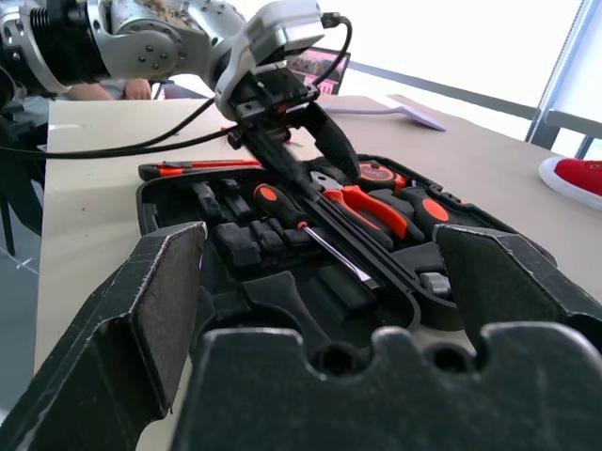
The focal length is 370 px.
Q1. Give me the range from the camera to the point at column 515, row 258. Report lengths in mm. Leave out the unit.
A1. 69

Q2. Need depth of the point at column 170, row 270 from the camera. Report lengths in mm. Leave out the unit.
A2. 74

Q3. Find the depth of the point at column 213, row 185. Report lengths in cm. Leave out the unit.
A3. 35.2

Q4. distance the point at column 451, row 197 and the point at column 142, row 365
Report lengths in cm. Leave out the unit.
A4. 38.3

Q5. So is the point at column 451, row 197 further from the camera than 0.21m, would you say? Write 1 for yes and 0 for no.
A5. 1

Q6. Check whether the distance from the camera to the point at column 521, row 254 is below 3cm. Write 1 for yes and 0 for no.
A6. 0

